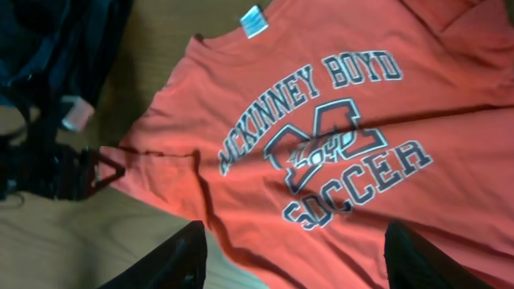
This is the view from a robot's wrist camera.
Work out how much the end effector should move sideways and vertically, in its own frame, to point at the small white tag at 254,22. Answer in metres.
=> 0.060 m left / 0.036 m up
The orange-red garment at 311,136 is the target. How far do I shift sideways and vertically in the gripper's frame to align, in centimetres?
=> 2.2 cm right / 10.3 cm down
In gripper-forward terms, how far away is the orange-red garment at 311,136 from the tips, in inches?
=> 11.8 in
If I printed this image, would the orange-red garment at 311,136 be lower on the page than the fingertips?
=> no
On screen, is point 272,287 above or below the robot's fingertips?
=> below
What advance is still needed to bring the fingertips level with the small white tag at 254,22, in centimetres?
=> 39.3 cm
